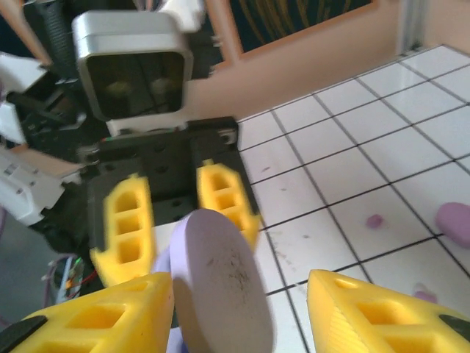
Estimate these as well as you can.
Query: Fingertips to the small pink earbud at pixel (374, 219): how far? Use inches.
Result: 14.1
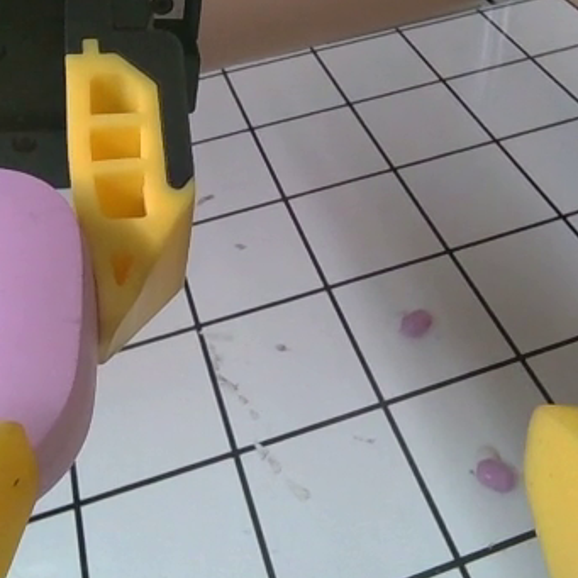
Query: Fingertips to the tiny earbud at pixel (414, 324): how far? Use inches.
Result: 15.7
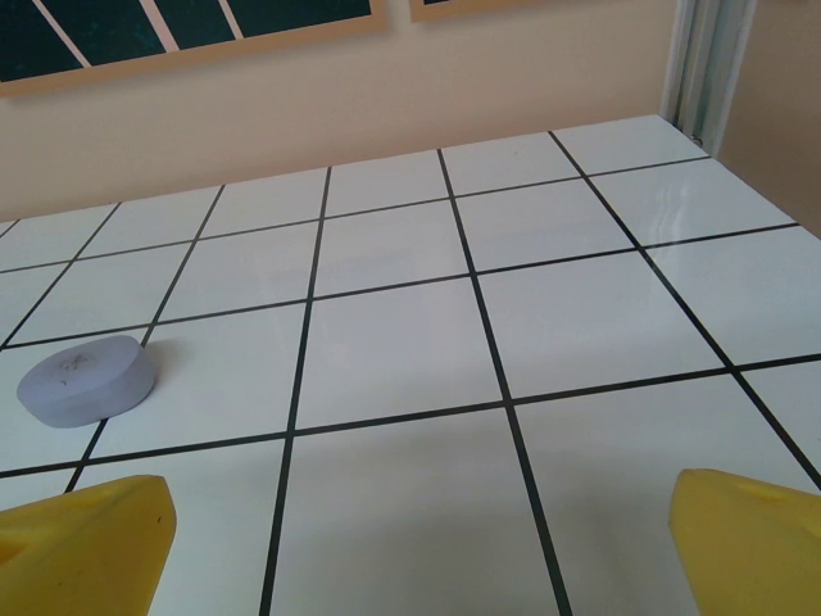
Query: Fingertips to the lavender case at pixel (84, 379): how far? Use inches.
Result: 8.7
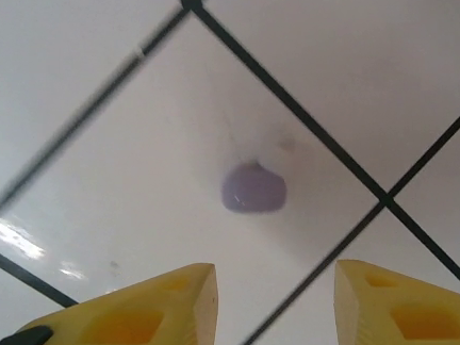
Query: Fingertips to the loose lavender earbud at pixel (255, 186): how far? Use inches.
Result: 2.2
